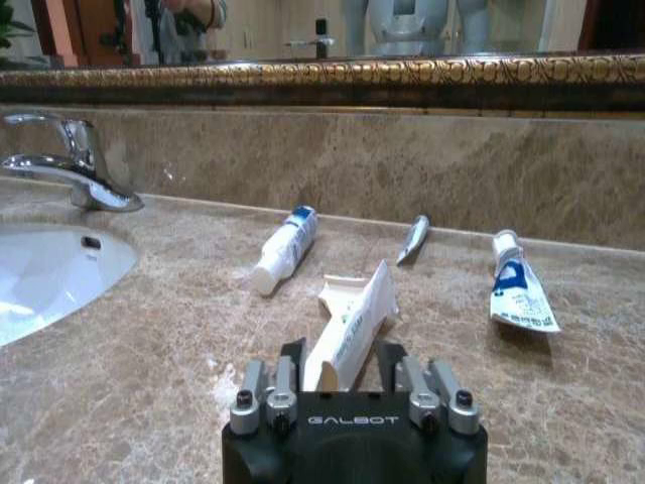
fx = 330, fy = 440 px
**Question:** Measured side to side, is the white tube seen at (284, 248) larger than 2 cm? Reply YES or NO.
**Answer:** YES

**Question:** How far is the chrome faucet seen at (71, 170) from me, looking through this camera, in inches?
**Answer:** ~20.9 in

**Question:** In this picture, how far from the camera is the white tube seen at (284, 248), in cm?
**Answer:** ~36.3 cm

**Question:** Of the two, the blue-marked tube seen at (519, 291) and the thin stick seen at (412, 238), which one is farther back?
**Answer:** the thin stick

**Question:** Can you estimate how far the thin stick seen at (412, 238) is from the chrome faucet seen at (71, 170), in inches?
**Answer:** ~21.5 in

